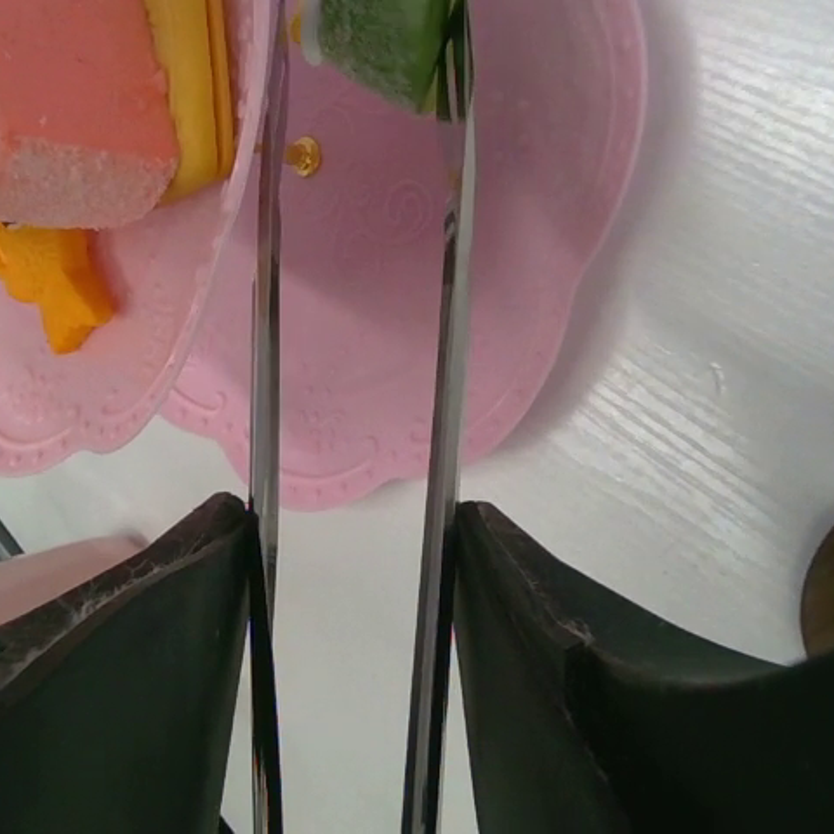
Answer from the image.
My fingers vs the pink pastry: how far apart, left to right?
left by 5.6 cm

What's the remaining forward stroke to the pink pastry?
about 5.4 cm

